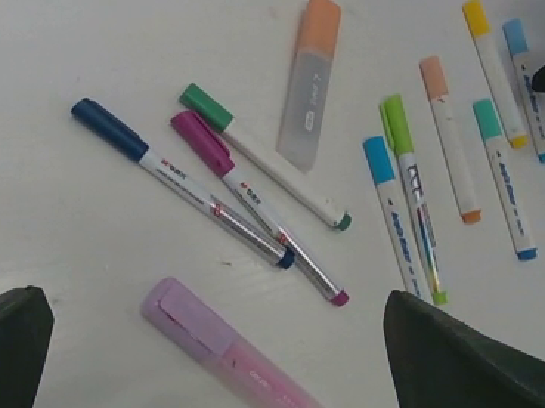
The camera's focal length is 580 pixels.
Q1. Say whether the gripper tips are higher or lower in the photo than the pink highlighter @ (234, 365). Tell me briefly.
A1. In the photo, the gripper tips appear higher than the pink highlighter @ (234, 365).

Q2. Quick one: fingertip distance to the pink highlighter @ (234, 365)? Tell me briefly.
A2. Around 14 centimeters, I'd say.

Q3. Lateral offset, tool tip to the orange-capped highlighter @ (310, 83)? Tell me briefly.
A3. 5 centimeters right, more or less.

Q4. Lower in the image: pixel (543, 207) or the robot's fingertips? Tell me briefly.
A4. The robot's fingertips are lower in the image.

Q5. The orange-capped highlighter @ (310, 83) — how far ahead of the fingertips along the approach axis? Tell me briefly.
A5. Around 21 centimeters forward.

